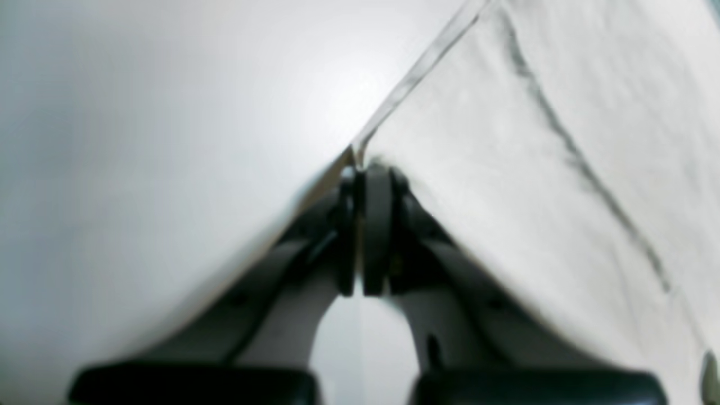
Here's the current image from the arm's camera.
Estimate the real-world distance between the spot at pixel (262, 215) and the spot at pixel (238, 255). A rough figure will do.
=> 0.02 m
Could you estimate how far the spot at pixel (373, 66) is from the camera?
(A) 0.17 m
(B) 0.10 m
(C) 0.06 m
=> A
Give me the depth of the spot at pixel (262, 215).
(A) 0.14 m
(B) 0.07 m
=> A
If I drew a straight line from the spot at pixel (332, 376) to the spot at pixel (167, 192), how long would it be?
(A) 0.11 m
(B) 0.24 m
=> A
